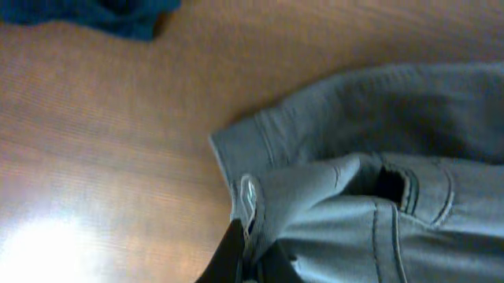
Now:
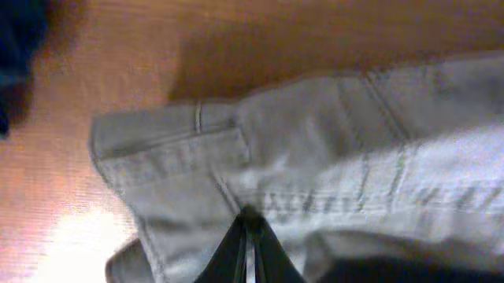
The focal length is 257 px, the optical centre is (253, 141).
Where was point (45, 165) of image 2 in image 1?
[162, 65]
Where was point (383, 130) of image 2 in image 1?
[355, 78]
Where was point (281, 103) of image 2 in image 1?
[301, 53]
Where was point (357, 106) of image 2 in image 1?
[342, 62]
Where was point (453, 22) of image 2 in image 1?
[393, 24]
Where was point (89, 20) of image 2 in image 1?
out of view
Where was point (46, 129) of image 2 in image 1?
[169, 43]
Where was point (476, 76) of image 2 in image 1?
[403, 55]
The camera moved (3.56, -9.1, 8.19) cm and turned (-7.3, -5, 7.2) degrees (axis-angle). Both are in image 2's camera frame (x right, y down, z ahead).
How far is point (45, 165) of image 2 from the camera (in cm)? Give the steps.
Same point in image 1: (162, 65)
Lens distortion: small
Without the rotation = (162, 65) rotated by (7.3, 5, -7.2) degrees = (172, 42)
Shift in x = 172 - 45 = 127 px
Pixels from centre = 172 - 253 = -81 px
Depth = (focal length * move right - pixels from centre * move ahead) / shift = (257 * 3.56 - (-81) * 8.19) / 127 = (914.92 - (-663.39)) / 127 = 1578.31 / 127 = 12.4 cm
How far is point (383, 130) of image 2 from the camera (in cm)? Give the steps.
Same point in image 1: (355, 78)
Lens distortion: small
Without the rotation = (355, 78) rotated by (7.3, 5, -7.2) degrees = (376, 24)
Shift in y = 24 - 130 = -106 px
Pixels from centre = 24 - 141 = -117 px
Depth = (focal length * move down - pixels from centre * move ahead) / shift = (257 * (-9.1) - (-117) * 8.19) / (-106) = (-2338.7 - (-958.23)) / (-106) = -1380.47 / (-106) = 13.0 cm
